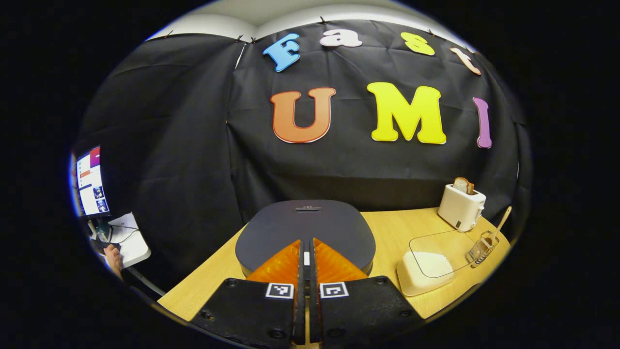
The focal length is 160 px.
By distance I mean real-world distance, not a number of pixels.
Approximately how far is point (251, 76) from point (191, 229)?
99.4 centimetres

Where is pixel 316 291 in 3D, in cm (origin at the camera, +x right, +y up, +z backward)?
(0.4, -7.3, -6.3)

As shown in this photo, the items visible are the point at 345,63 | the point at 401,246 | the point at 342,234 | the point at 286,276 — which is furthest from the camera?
the point at 345,63

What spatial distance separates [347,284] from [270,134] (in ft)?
2.253

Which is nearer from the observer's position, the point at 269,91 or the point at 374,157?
the point at 374,157

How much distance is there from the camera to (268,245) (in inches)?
6.65

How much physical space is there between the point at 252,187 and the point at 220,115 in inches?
18.91

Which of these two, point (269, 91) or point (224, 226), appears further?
point (224, 226)

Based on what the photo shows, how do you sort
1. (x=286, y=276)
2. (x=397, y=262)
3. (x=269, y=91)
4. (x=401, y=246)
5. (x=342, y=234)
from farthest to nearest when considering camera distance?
1. (x=269, y=91)
2. (x=401, y=246)
3. (x=397, y=262)
4. (x=342, y=234)
5. (x=286, y=276)

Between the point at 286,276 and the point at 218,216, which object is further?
the point at 218,216

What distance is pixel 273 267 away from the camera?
91mm

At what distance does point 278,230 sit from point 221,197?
2.175 feet

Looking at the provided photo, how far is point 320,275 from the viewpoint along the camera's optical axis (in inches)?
3.19

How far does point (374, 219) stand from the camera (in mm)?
556

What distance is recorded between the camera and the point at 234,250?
0.367 meters

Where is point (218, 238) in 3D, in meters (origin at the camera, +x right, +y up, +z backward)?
(-0.523, -0.402, -0.701)

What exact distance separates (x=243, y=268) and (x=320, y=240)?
0.337 feet

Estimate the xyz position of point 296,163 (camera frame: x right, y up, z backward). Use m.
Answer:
(-0.055, 0.060, -0.635)

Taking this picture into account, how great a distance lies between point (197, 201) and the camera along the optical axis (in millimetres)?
620

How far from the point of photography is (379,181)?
0.562m

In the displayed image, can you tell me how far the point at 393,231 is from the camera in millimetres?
444

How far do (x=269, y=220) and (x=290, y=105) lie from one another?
0.587 m

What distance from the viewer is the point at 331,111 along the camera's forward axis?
0.571 metres
